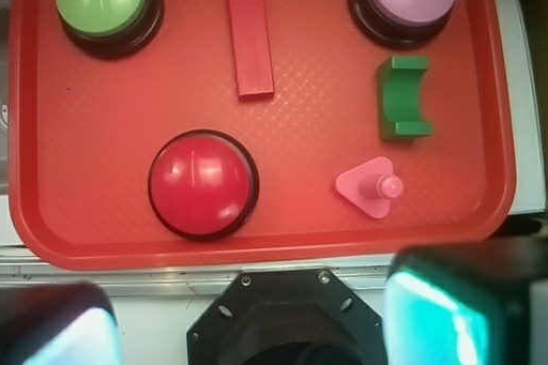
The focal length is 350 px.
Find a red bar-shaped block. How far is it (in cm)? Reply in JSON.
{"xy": [246, 1], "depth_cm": 28.7}
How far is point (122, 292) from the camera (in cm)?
28.6
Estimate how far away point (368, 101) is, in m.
0.293
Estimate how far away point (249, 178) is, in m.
0.261
